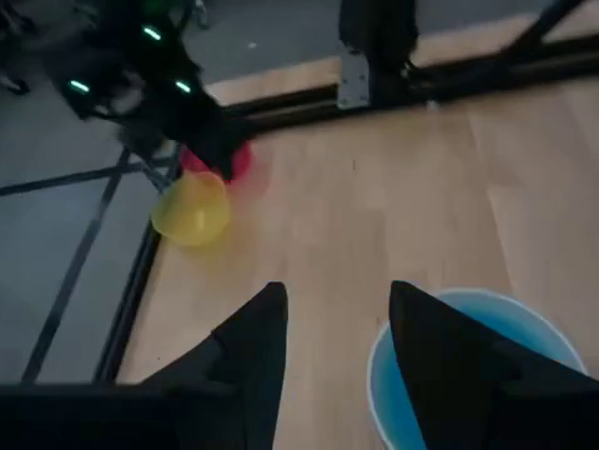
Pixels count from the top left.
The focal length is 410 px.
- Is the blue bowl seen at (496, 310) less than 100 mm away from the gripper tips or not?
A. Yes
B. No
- B.
